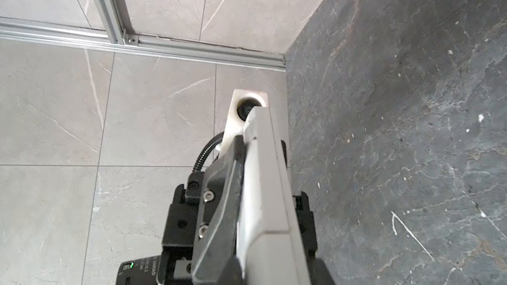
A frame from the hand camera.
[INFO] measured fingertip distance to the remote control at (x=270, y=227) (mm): 15
